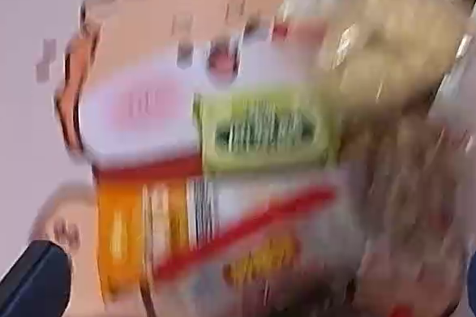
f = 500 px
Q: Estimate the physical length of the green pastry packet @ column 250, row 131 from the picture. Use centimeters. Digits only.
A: 6.0
